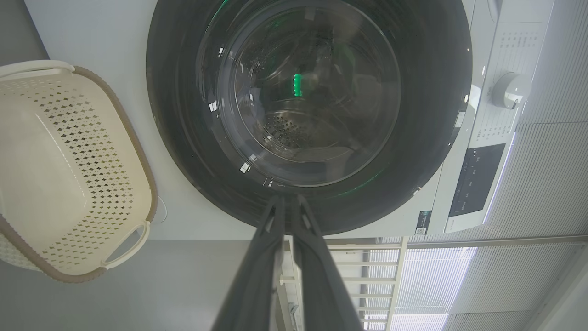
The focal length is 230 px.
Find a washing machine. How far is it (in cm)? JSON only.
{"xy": [343, 102], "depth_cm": 40.9}
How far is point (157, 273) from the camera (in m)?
0.697
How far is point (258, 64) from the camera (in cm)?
40.0
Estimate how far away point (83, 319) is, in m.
0.446
